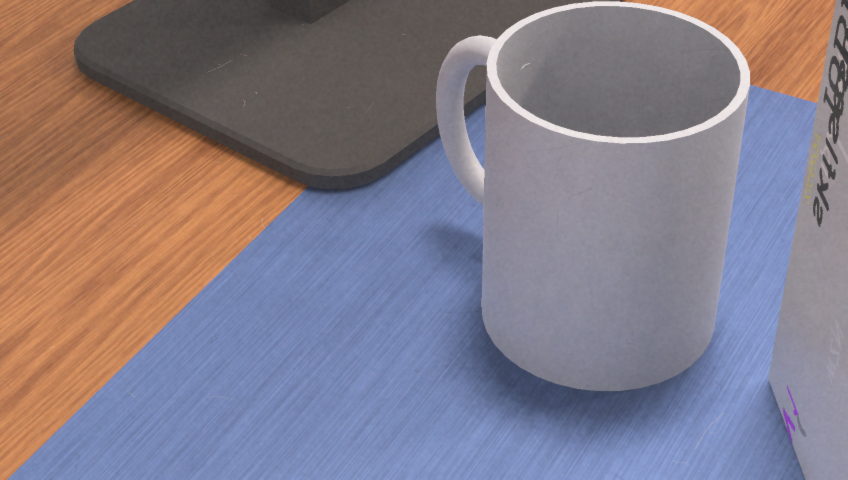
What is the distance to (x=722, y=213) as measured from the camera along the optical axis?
50.0 centimetres

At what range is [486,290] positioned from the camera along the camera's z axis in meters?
0.539

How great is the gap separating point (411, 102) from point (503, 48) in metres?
0.141

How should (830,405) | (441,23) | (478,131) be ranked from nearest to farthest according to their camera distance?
(830,405)
(478,131)
(441,23)

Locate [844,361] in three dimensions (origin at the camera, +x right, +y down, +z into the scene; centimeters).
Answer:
(12.0, 3.5, 44.8)

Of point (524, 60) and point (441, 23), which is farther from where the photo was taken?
point (441, 23)

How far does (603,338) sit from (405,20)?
0.235 metres

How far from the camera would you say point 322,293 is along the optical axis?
22.25 inches

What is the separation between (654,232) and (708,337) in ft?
0.233

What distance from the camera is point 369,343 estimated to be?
1.785 ft

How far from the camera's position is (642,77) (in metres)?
0.538

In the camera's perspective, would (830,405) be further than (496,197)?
No

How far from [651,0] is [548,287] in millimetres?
264

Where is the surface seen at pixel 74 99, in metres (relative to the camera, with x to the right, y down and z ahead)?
(-0.149, -0.060, 0.666)

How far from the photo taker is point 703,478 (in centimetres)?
49.4

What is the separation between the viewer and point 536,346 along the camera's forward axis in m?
0.523

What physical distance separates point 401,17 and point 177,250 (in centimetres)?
17.2

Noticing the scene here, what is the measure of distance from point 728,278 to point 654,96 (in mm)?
77

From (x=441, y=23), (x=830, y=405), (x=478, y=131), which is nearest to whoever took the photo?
(x=830, y=405)

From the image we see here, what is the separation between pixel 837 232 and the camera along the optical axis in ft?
1.468

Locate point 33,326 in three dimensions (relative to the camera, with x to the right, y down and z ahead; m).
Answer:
(-0.138, 0.031, 0.553)

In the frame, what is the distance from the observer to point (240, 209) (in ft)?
1.984

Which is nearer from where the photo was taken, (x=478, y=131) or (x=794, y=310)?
(x=794, y=310)
